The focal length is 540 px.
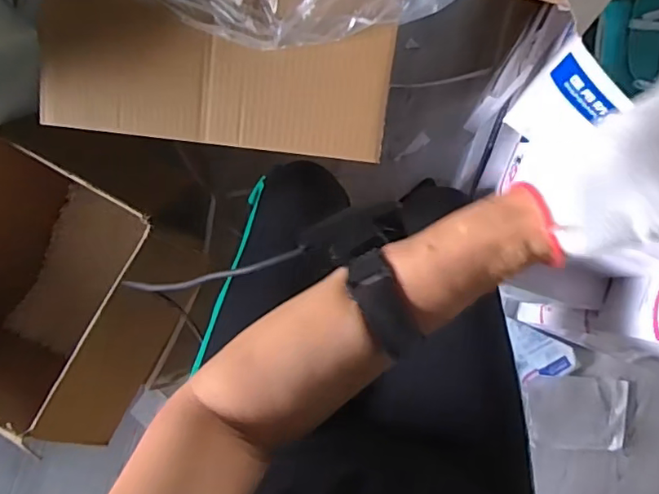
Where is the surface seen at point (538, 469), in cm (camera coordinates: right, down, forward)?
(38.8, 41.7, 105.2)

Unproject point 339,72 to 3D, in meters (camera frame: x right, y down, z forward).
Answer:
(0.009, -0.182, 0.554)

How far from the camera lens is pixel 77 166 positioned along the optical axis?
73.9 centimetres

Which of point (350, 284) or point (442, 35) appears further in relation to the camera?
point (442, 35)

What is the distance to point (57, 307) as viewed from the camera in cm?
97.1

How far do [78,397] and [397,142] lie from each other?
75.0 cm

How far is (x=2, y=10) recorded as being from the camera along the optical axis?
65.9cm

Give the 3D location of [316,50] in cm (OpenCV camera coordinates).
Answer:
(-1.5, -20.4, 54.9)

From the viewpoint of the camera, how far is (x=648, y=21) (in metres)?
0.460

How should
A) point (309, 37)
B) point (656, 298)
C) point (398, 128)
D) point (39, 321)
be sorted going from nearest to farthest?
point (309, 37)
point (656, 298)
point (39, 321)
point (398, 128)

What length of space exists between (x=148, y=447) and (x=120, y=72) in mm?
435

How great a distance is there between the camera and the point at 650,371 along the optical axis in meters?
1.088

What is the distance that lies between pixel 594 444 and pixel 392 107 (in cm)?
75.9

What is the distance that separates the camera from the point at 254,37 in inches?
21.62

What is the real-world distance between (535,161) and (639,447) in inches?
30.87

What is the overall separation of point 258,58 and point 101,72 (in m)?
0.180

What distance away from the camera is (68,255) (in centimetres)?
98.5

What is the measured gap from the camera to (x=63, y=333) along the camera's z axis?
95.3cm

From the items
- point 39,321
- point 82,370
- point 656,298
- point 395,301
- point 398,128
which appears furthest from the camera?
point 398,128

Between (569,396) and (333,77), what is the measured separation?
0.826 metres

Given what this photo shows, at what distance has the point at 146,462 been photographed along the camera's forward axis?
0.939 ft

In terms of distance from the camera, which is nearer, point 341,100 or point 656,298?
point 341,100

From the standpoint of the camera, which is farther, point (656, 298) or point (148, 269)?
point (148, 269)
